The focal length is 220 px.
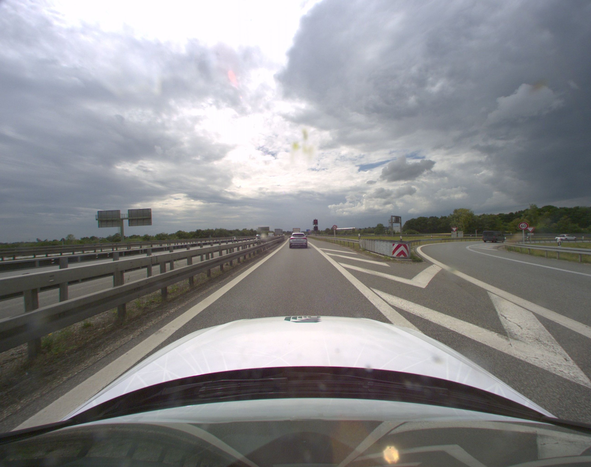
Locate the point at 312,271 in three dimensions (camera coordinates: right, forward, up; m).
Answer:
(0.52, 8.89, -1.55)

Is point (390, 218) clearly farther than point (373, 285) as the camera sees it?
Yes

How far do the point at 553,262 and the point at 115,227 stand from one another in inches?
2976

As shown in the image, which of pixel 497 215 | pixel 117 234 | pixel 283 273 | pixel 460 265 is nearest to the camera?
pixel 283 273

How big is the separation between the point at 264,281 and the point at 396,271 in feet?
16.5

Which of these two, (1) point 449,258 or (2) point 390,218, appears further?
(2) point 390,218

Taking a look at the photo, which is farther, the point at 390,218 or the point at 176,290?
the point at 390,218

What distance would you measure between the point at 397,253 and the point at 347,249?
30.4ft

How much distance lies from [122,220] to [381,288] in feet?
224

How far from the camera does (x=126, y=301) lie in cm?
381

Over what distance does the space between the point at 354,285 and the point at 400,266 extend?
443cm

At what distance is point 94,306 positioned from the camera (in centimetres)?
331

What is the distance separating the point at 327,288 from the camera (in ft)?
19.9

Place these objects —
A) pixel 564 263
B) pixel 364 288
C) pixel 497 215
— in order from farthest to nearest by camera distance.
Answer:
pixel 497 215 → pixel 564 263 → pixel 364 288

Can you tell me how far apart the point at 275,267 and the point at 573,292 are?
931 centimetres

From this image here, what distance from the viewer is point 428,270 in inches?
352

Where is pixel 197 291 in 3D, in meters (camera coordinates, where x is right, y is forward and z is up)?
(-2.82, 6.12, -1.63)

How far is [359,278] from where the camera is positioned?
7.20 meters

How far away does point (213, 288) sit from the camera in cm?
656

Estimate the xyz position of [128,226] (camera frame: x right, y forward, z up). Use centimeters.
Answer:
(-4360, 5637, 146)

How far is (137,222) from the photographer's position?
56.3m

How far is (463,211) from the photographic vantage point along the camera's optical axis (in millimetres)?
77484

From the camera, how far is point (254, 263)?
476 inches
